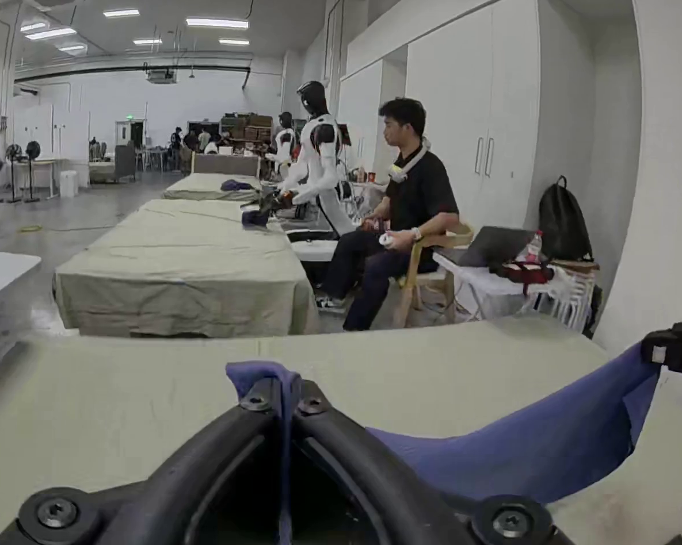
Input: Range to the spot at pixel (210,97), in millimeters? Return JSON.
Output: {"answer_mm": 6196}
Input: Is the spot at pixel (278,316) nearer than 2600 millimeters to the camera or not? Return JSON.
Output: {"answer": true}
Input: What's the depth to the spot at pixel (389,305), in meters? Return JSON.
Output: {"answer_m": 1.794}
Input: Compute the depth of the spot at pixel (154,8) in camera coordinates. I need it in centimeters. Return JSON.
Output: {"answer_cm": 464.5}
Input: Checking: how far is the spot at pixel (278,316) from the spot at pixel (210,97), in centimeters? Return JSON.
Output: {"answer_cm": 684.6}
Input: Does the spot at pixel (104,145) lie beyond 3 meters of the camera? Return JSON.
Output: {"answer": true}
